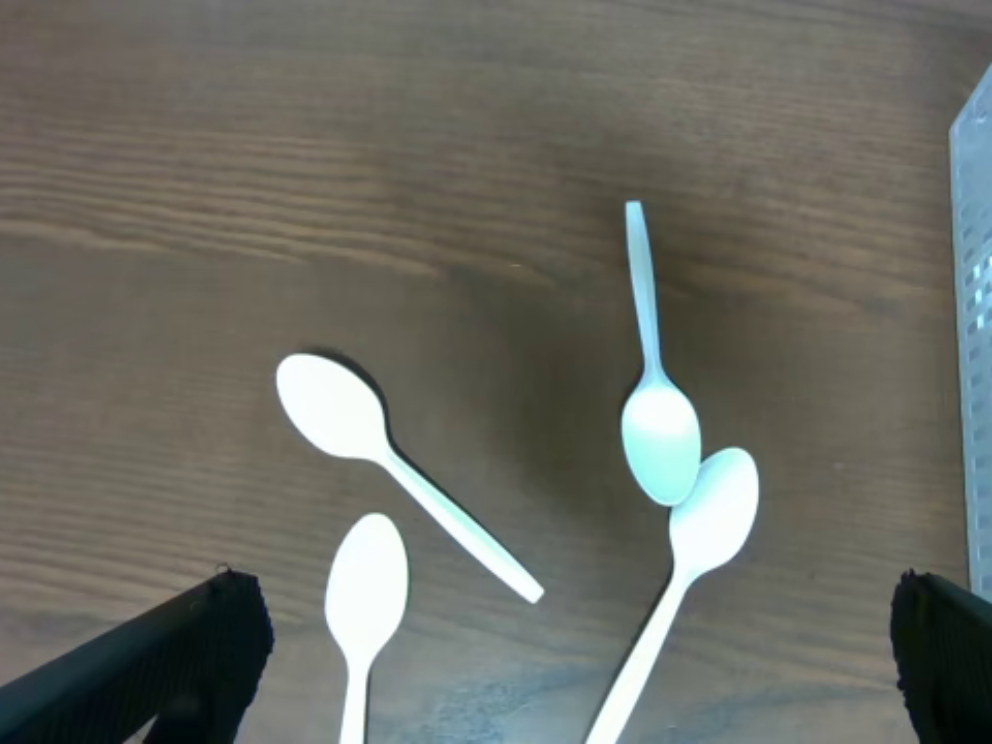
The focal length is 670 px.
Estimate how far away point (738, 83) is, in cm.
39.7
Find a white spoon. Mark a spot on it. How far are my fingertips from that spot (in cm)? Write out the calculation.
Where the fingertips would meet: pixel (565, 611), depth ~ 9.5 cm
White spoon: pixel (370, 569), depth ~ 31.2 cm
Forward = object depth - fingertip depth = 31.2 - 9.5 = 21.7 cm
Right of the fingertips ~ -9.3 cm
Down from the fingertips ~ 5.8 cm
Straight-line distance = sqrt(forward**2 + right**2 + down**2) = sqrt(21.7**2 + (-9.3)**2 + 5.8**2) = 24.3 cm
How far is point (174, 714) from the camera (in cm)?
8.0
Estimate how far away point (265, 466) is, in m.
0.33
